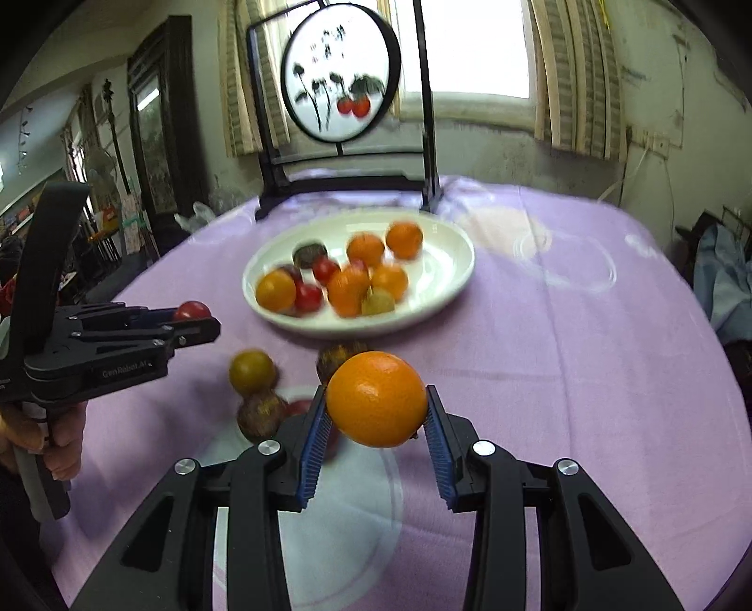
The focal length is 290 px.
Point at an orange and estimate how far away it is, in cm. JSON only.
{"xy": [377, 402], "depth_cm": 9.5}
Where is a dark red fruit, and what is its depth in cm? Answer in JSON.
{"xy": [189, 310], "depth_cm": 17.9}
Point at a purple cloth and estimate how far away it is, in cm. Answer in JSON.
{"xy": [575, 347], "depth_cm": 21.6}
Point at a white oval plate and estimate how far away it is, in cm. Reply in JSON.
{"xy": [440, 272], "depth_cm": 31.1}
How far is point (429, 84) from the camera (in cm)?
34.1
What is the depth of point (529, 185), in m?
0.91
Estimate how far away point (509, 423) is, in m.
0.18
